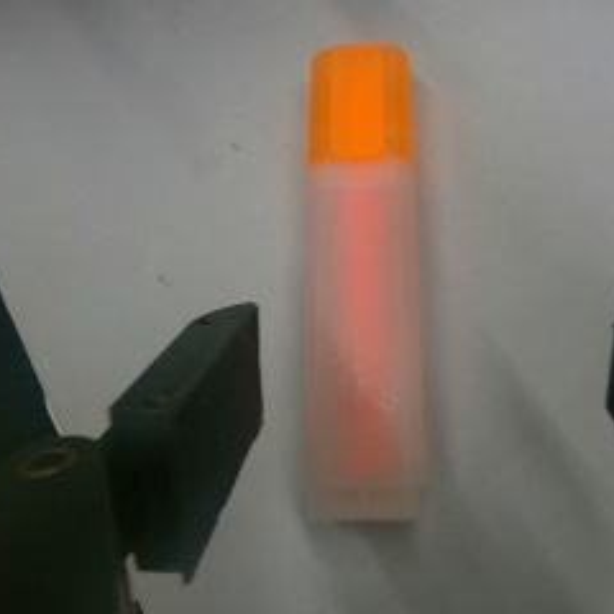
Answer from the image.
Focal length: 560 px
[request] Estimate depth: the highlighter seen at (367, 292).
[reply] 0.125 meters.
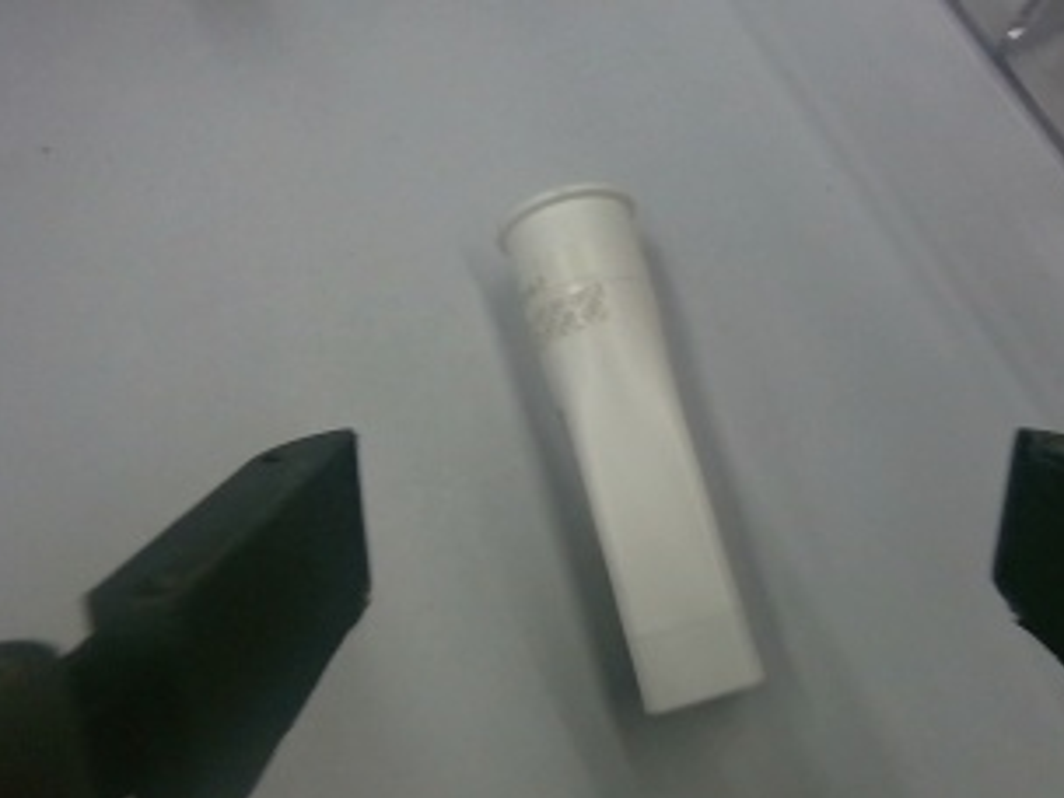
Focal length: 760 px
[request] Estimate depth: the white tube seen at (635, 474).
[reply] 0.133 meters.
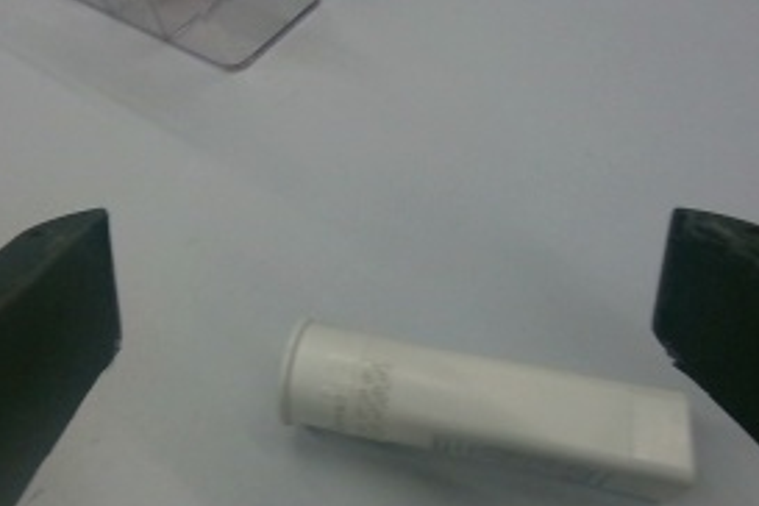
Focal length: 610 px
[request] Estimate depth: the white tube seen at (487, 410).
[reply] 0.129 meters.
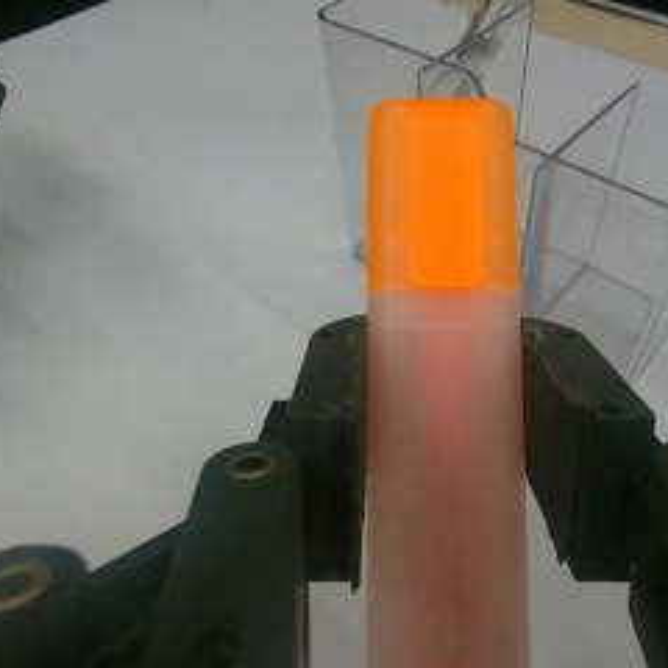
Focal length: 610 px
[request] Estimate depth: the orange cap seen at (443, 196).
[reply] 0.094 meters.
